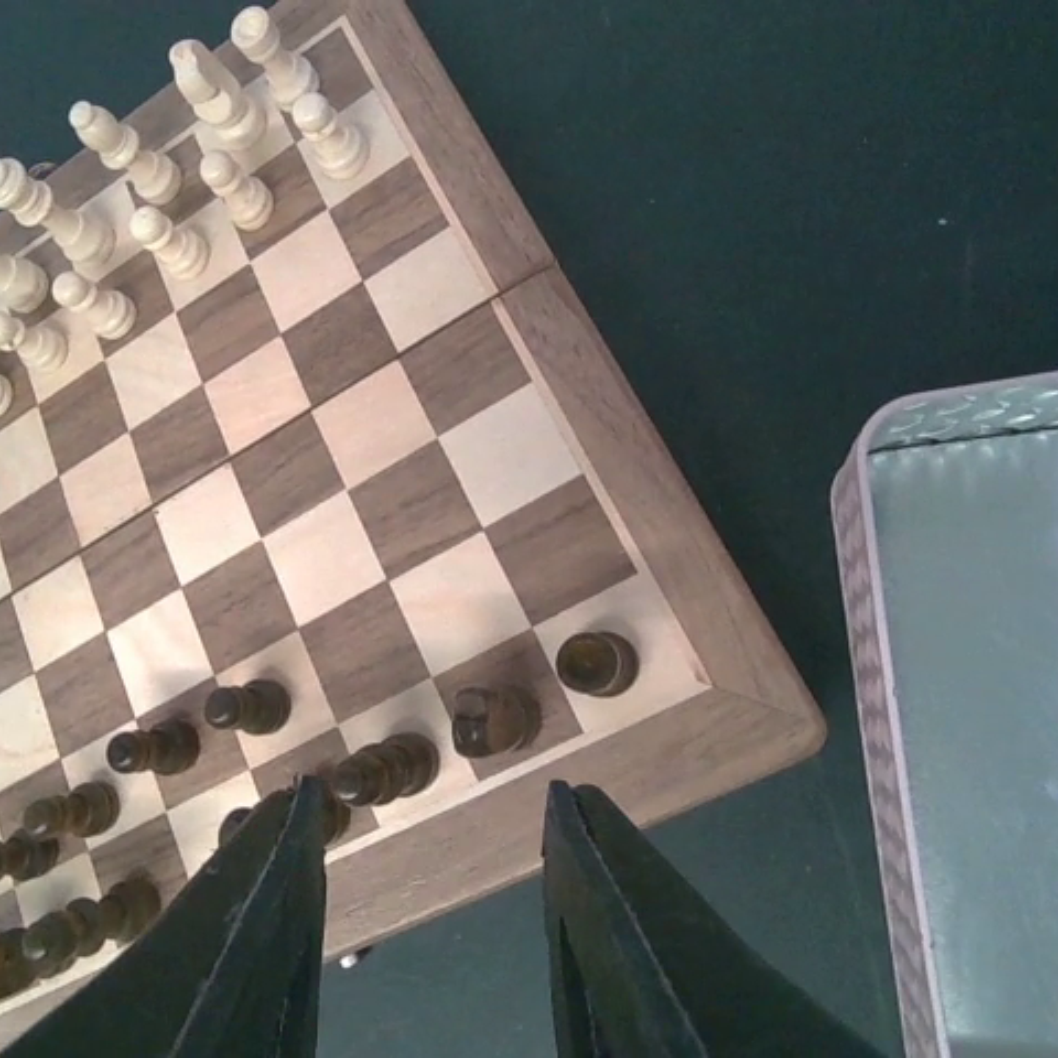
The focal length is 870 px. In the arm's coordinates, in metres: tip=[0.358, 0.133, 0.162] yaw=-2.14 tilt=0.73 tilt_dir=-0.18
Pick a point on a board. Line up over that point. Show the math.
Board: pixel (364, 468)
Where the gripper would land: (596, 767)
Offset right in the image ≈ -0.062 m
Offset up in the image ≈ 0.082 m
Image right, in the arm's axes = (cos(yaw), sin(yaw)) = (cos(-2.14), sin(-2.14)) = (-0.539, -0.842)
Image up, in the arm's axes = (-sin(yaw), cos(yaw)) = (0.842, -0.539)
Move = offset right · image right + offset up · image up = -0.062 · (-0.539, -0.842) + 0.082 · (0.842, -0.539) = (0.102, 0.008) m
Goal = tip + move = (0.358, 0.133) + (0.102, 0.008) = (0.460, 0.141) m
Distance to move = √(0.102² + 0.008²) = 0.102 m
Already lined up (within 0.02 m)? 0.102 ≥ 0.02, so no
